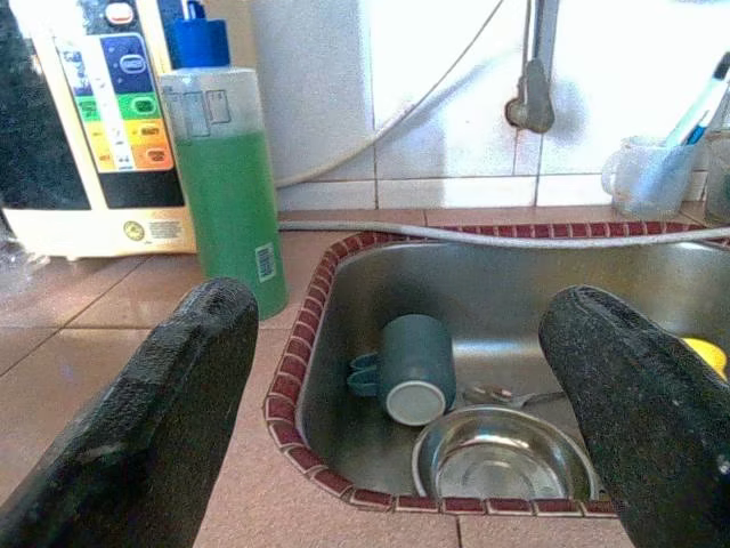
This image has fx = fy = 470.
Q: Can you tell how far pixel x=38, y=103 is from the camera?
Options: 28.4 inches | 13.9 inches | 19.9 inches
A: 13.9 inches
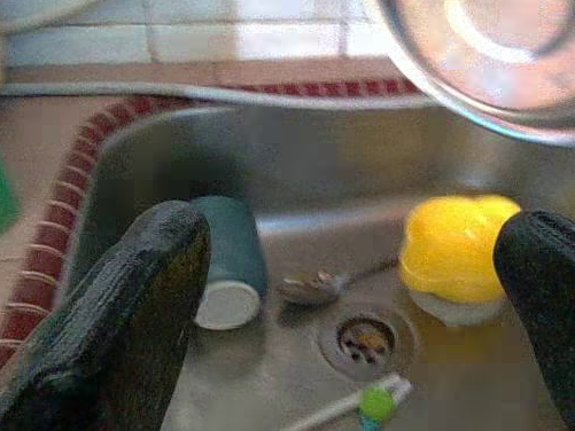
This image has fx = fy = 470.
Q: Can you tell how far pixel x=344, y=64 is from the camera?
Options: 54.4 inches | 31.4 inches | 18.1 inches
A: 18.1 inches
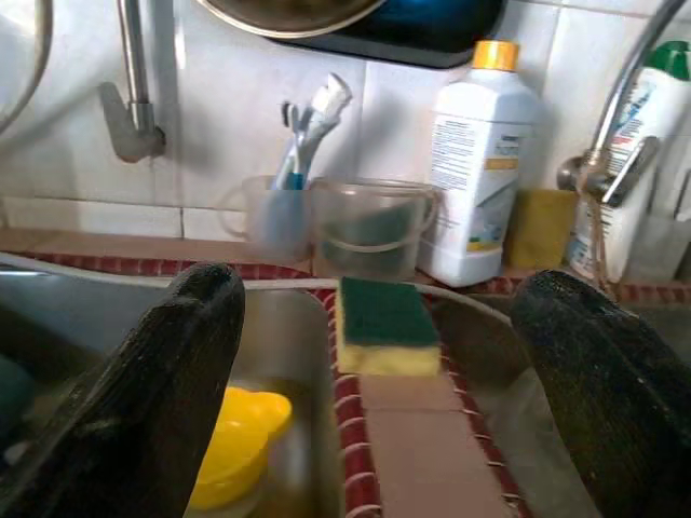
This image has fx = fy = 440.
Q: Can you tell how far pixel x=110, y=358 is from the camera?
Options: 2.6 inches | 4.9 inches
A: 2.6 inches
